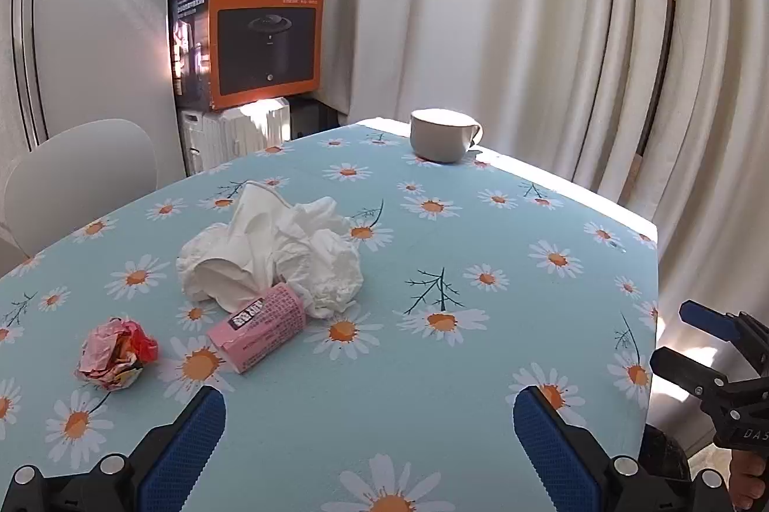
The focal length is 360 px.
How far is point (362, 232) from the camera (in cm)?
35.9
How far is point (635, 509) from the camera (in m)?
0.048
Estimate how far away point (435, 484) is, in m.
0.174
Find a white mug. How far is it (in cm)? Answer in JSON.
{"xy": [442, 133], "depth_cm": 48.7}
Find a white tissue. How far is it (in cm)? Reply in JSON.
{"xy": [273, 239], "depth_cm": 24.6}
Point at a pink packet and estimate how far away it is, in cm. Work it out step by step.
Position in the image: (269, 318)
Opposite edges: (245, 306), (276, 348)
Size in the image = sqrt((276 - 245)^2 + (348 - 306)^2) = 52 px
Physical size ≈ 3.4 cm
Distance = focal length * physical size / size in the image = 360 * 3.4 / 52 = 23.5 cm
